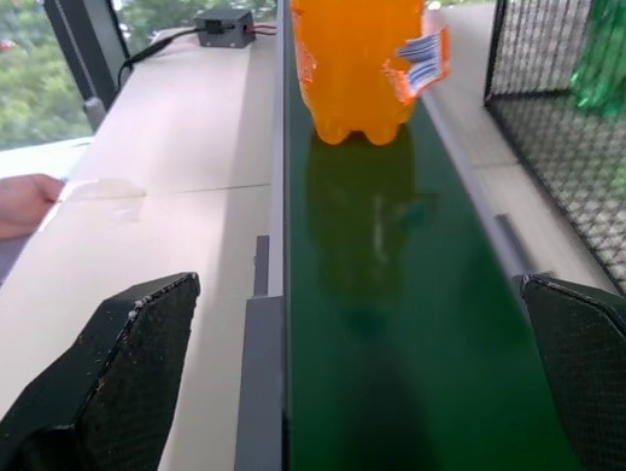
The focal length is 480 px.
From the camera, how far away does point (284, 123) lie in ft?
0.828

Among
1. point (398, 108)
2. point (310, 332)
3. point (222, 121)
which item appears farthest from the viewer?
point (222, 121)

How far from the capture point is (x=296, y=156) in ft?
0.744

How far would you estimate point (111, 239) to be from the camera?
31.2 cm

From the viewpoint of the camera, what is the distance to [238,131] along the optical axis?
409mm

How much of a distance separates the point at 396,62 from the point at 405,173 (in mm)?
49

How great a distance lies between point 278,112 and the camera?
26.5cm

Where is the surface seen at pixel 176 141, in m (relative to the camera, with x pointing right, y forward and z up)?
(-0.114, 0.403, 0.078)

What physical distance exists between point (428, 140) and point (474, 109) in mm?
187

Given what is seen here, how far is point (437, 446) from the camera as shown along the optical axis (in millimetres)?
117

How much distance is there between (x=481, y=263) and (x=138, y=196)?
26.2 cm

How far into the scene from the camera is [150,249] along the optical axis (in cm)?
30.1

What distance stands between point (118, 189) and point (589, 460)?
34.9cm

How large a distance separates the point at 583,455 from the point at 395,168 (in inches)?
6.02

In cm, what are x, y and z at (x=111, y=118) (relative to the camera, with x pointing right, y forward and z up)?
(-19.0, 45.4, 11.0)

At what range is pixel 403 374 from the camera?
13.4cm

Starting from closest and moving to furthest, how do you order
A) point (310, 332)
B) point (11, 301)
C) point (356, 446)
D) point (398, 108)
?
point (356, 446)
point (310, 332)
point (398, 108)
point (11, 301)

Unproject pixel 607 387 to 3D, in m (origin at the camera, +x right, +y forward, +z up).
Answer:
(0.045, 0.070, -0.023)

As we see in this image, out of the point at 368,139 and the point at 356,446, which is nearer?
the point at 356,446

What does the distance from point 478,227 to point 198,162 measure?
25.1 cm

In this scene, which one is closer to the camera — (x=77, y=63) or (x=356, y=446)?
(x=356, y=446)

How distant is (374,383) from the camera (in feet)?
0.437

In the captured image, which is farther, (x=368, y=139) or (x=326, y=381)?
(x=368, y=139)
